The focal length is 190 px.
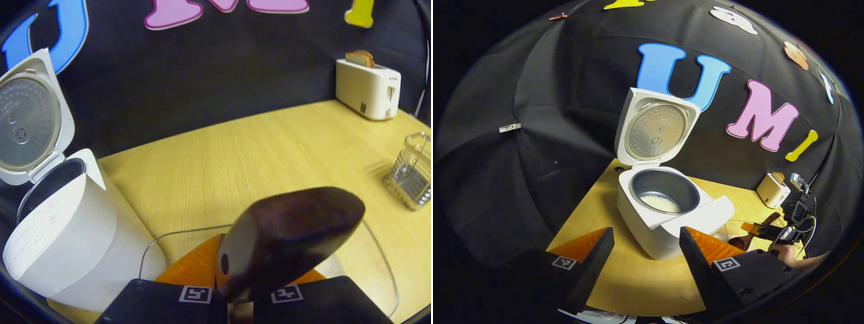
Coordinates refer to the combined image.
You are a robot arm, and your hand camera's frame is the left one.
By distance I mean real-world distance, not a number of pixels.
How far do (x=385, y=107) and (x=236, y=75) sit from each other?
41.8 cm

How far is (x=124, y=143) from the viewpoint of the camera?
52.1 centimetres

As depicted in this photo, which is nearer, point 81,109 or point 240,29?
point 240,29

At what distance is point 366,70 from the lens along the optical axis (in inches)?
12.45

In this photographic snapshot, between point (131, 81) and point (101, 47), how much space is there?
0.123m

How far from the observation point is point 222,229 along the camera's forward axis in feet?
0.926

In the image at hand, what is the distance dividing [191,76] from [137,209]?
354 millimetres

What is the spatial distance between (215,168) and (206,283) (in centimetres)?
32.8

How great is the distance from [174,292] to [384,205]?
0.331 meters

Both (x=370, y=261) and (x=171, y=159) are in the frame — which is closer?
(x=370, y=261)

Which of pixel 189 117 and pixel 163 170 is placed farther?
pixel 189 117

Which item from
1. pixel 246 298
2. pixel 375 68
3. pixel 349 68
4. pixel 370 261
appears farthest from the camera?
pixel 349 68

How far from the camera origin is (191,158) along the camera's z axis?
0.451 metres

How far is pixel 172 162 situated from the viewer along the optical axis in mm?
455

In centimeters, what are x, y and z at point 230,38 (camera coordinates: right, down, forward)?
(2.7, -30.2, 32.4)

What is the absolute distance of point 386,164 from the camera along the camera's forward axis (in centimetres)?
26.9

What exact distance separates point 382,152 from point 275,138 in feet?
0.877

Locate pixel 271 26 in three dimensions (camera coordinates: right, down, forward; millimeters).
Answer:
(119, -349, 306)

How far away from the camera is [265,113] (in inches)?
21.05

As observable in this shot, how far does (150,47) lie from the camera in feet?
0.993

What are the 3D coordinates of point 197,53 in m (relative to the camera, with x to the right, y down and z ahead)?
(-0.044, -0.264, 0.343)

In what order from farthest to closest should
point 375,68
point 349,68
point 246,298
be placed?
point 349,68 > point 375,68 > point 246,298

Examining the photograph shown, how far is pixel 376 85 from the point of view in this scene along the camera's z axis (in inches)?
12.08
